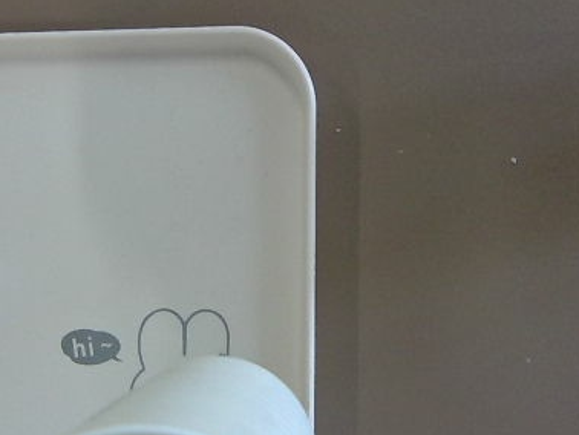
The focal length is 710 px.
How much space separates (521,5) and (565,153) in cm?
6.3

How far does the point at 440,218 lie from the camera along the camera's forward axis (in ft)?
0.968

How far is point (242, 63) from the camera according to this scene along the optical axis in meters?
0.302

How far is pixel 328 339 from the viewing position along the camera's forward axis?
306mm

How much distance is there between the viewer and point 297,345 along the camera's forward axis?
0.306 m

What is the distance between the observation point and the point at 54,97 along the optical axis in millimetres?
319

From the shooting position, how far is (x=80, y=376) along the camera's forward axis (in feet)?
1.062

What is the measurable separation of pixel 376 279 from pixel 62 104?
6.34 inches

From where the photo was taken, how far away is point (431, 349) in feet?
0.981

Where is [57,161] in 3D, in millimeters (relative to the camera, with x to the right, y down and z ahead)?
(-106, -26, 320)

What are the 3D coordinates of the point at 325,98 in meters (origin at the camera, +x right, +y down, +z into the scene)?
(0.015, -0.051, 0.300)

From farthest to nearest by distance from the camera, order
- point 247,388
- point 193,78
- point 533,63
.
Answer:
point 193,78 → point 533,63 → point 247,388

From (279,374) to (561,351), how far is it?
115mm

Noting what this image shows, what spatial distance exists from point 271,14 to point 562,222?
148mm

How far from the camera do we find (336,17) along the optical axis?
0.297 meters

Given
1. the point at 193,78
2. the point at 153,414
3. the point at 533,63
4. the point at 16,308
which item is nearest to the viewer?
the point at 153,414

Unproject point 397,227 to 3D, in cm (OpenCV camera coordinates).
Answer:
(4.5, 0.4, 29.8)

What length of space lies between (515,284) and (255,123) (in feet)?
0.415

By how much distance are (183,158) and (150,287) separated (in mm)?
59

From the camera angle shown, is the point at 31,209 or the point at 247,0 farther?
the point at 31,209

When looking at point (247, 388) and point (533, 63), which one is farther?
point (533, 63)

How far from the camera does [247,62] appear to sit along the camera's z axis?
0.302m
